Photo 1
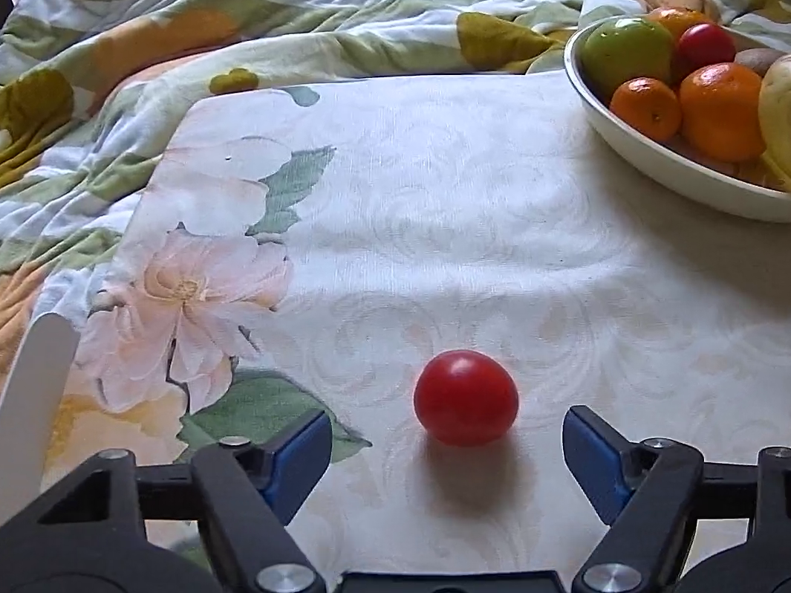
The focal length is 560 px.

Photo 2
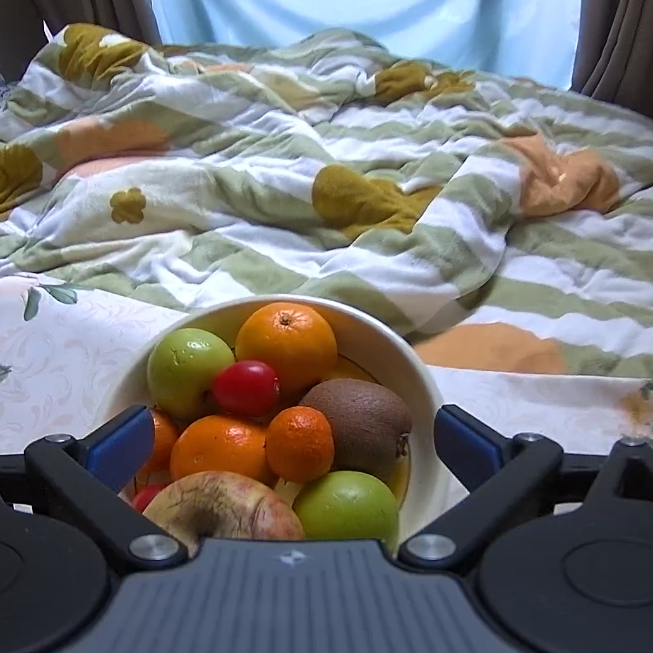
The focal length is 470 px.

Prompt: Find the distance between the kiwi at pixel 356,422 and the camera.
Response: around 22.3 cm

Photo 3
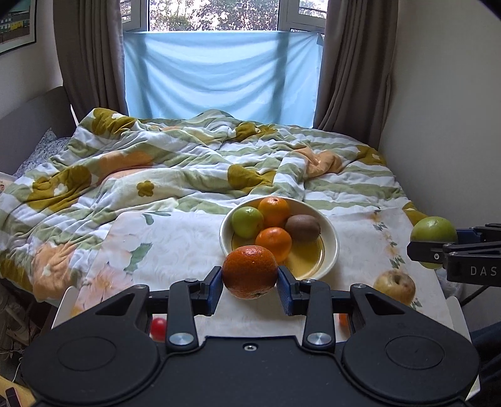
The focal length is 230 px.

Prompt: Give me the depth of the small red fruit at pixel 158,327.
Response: around 25.2 cm

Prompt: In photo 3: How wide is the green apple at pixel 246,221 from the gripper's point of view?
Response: around 5.3 cm

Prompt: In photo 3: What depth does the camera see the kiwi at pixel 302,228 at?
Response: around 37.5 cm

